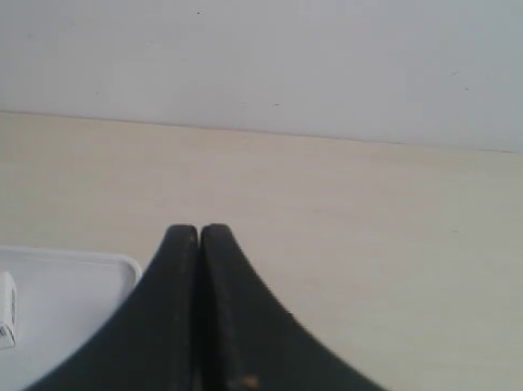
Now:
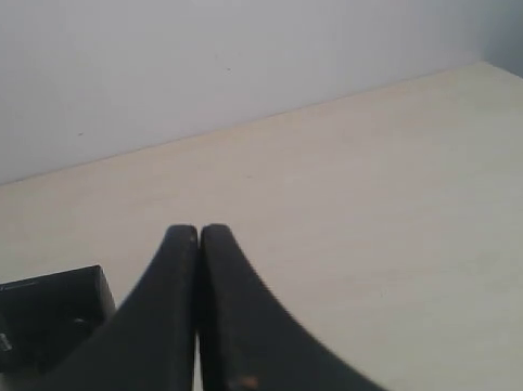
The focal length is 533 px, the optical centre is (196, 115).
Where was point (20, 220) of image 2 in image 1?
[195, 180]
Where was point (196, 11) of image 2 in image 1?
[448, 22]
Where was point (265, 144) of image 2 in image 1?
[472, 191]
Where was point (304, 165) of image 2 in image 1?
[517, 241]
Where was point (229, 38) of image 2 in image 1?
[474, 60]
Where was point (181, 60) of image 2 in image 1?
[407, 67]
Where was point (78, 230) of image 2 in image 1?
[251, 219]
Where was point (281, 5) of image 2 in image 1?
out of view
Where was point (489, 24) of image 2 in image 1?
out of view
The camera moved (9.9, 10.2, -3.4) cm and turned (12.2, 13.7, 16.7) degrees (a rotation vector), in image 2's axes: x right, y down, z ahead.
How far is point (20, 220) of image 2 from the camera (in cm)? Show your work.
In image 1: (195, 180)
Lens distortion: small
Without the rotation = (195, 180) rotated by (-12.2, -13.7, -16.7) degrees = (101, 319)
Parallax in y = 319 - 220 = 99 px
Pixels from centre = 319 - 115 = 204 px
Depth = (focal length * move down - pixels from centre * move ahead) / parallax = (533 * 10.2 - 204 * (-3.4)) / 99 = (5436.6 - (-693.6)) / 99 = 6130.2 / 99 = 61.9 cm
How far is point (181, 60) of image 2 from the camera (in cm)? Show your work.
In image 1: (407, 67)
Lens distortion: small
Without the rotation = (407, 67) rotated by (-12.2, -13.7, -16.7) degrees = (265, 142)
Parallax in x = 265 - 181 = 84 px
Pixels from centre = 265 - 196 = 69 px
Depth = (focal length * move right - pixels from centre * move ahead) / parallax = (533 * 9.9 - 69 * (-3.4)) / 84 = (5276.7 - (-234.6)) / 84 = 5511.3 / 84 = 65.6 cm
